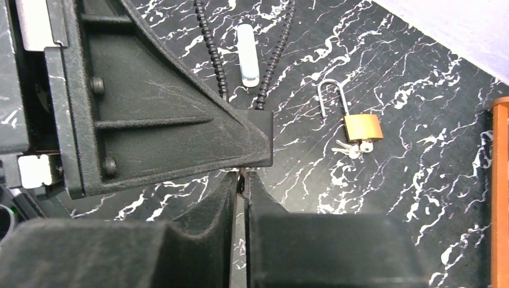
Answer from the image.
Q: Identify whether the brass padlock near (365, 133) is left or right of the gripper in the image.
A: Right.
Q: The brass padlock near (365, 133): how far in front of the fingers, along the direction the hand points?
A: Roughly 20.3 centimetres.
